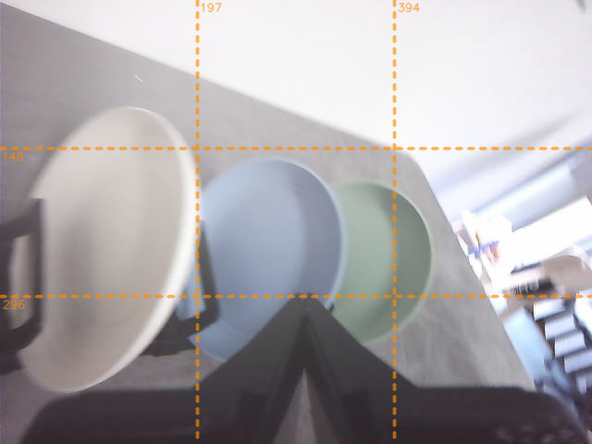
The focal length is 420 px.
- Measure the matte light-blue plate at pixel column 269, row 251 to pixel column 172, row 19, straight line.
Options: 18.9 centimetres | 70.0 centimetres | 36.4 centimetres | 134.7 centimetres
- 36.4 centimetres
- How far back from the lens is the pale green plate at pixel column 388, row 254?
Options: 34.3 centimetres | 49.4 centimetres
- 49.4 centimetres
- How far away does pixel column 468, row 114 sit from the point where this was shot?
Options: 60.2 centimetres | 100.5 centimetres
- 100.5 centimetres
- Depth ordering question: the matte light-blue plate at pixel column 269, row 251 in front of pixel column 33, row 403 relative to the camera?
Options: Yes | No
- No
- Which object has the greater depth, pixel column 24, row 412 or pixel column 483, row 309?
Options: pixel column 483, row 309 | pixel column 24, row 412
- pixel column 483, row 309
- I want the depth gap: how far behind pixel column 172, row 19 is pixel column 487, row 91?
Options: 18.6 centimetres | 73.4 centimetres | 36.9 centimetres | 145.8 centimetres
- 36.9 centimetres
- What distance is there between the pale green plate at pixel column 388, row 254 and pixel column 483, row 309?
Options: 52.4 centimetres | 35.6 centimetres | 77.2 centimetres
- 52.4 centimetres
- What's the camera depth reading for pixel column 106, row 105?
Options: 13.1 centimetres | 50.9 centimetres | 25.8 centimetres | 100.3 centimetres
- 50.9 centimetres
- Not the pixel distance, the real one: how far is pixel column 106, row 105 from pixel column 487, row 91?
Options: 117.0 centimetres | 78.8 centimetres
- 78.8 centimetres
